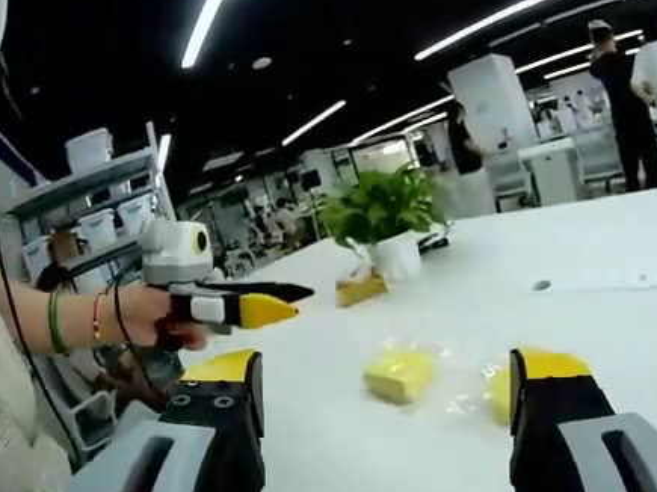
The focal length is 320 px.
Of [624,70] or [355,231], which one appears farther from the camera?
[624,70]

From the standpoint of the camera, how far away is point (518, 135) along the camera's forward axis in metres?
4.46

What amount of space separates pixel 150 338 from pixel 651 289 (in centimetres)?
70.8

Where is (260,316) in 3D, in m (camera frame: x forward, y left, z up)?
(0.286, 0.064, -0.065)

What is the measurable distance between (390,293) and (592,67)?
8.916 feet

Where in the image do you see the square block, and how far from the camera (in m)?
[400, 376], 0.411 m

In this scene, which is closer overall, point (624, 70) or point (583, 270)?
point (583, 270)

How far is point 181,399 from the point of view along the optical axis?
0.09 meters

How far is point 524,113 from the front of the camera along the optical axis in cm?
455.6

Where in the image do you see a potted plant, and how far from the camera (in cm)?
[384, 218], 84.6 cm

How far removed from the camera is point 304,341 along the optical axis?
0.75 meters

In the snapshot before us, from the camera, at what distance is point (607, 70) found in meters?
1.52

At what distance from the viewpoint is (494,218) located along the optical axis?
111.8 cm

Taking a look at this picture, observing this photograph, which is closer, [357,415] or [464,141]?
[357,415]

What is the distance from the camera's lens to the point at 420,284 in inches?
32.13

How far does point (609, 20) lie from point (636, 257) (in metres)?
6.09

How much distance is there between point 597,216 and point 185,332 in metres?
1.00

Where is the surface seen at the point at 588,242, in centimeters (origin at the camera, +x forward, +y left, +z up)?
(57.6, -61.3, -0.7)

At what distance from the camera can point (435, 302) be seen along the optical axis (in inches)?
26.65
